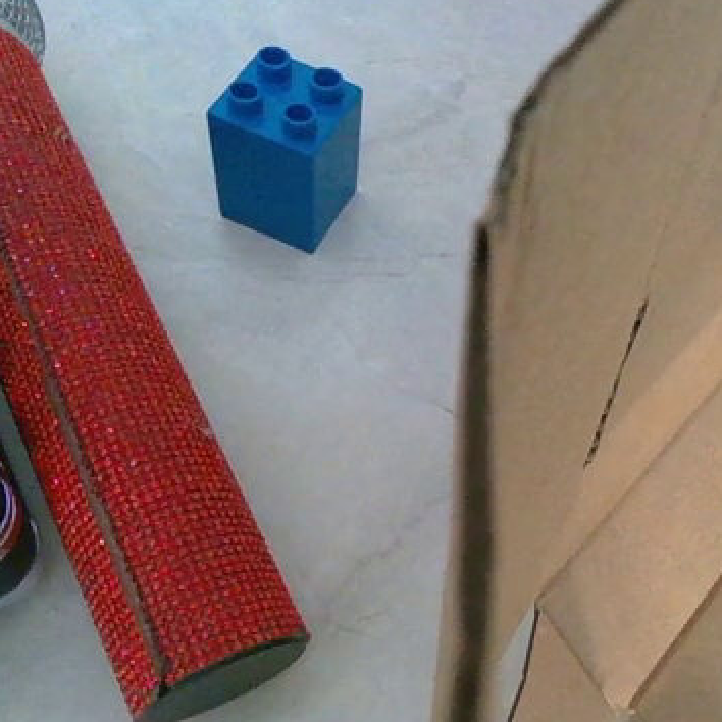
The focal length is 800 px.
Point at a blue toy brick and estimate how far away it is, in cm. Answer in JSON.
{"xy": [282, 141], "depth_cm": 21.1}
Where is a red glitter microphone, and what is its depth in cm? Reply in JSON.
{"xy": [105, 396], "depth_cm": 17.0}
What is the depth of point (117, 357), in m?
0.177
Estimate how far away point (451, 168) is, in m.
0.269
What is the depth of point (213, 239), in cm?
24.1
